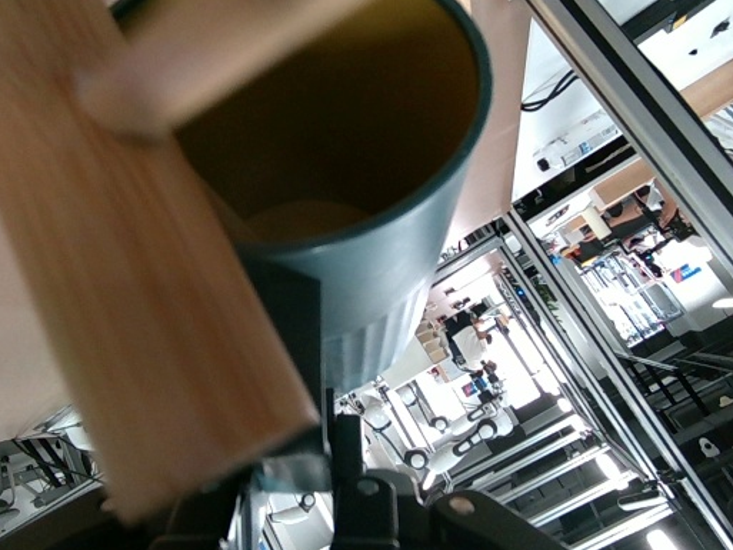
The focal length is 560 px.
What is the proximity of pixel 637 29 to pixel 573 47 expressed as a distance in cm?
45.9

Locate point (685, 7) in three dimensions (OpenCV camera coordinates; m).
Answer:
(0.507, -0.427, 0.891)

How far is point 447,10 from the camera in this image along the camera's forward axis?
12.5 centimetres

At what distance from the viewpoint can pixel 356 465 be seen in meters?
0.133

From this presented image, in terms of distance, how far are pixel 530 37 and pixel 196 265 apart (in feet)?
2.410

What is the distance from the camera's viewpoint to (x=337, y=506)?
0.114m

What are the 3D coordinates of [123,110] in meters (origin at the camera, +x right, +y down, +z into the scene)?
(-0.043, -0.029, 0.095)

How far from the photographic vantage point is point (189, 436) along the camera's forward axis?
3.44 inches

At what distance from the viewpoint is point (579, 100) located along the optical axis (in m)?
1.094

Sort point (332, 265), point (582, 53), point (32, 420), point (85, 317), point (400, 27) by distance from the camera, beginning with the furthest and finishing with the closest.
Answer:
point (32, 420) > point (582, 53) > point (400, 27) > point (332, 265) > point (85, 317)

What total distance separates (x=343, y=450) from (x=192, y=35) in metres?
0.101

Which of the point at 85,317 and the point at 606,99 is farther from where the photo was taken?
the point at 606,99

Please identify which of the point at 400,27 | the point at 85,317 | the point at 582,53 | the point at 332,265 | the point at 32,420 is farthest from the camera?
the point at 32,420

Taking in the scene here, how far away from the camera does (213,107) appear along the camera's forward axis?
0.154 meters

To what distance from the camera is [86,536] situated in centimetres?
10.0

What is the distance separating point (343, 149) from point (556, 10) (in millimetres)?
439

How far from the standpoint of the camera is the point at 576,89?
1.018 meters

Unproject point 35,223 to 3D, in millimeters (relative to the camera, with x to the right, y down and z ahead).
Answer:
(-55, -9, 89)

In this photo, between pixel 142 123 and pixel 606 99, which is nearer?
pixel 142 123

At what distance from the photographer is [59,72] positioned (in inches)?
3.67

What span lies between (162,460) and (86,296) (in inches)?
1.15

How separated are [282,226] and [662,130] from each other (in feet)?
1.383

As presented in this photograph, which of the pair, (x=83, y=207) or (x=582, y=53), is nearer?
(x=83, y=207)
